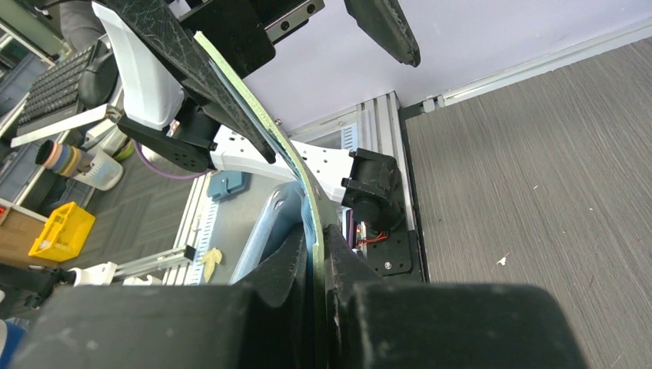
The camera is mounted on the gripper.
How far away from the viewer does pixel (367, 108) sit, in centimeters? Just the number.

74.3

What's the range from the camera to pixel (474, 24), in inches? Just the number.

23.8

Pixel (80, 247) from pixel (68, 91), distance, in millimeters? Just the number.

2904

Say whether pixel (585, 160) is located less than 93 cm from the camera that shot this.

Yes.

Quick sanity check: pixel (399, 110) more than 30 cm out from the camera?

Yes.

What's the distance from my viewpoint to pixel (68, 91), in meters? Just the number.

0.569

